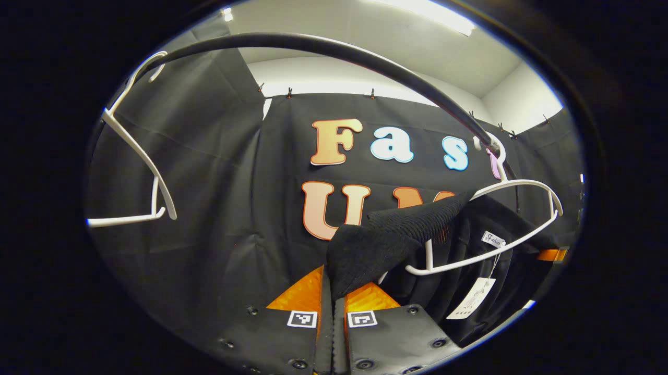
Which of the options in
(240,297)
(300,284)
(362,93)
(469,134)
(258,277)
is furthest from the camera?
(362,93)

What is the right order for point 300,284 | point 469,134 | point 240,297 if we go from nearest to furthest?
point 300,284 → point 240,297 → point 469,134

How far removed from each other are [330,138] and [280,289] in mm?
1017

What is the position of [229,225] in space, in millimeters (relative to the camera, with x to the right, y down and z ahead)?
(-469, 183, 636)

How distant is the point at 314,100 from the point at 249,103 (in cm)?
50.1

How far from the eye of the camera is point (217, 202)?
58.4cm

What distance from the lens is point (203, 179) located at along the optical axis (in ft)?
1.620

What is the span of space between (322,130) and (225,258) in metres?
0.928

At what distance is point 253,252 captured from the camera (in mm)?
705

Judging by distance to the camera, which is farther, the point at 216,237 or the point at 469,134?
the point at 469,134

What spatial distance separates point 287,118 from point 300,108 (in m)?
0.143

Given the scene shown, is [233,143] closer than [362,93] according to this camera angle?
Yes

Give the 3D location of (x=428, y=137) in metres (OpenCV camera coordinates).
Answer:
(0.633, -0.395, 0.923)

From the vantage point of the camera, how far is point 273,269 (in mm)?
747

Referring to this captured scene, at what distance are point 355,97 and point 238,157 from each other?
3.160 ft

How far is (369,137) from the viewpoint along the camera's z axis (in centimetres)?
92.6

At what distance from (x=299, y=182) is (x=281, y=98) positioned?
0.871 metres

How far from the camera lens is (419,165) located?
0.851 metres

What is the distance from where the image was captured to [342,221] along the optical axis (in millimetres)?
787

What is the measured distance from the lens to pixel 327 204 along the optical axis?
80.9 centimetres

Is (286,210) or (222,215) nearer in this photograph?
(222,215)

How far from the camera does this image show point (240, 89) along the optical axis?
0.658 meters

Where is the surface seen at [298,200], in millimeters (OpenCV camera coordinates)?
(-175, 62, 841)
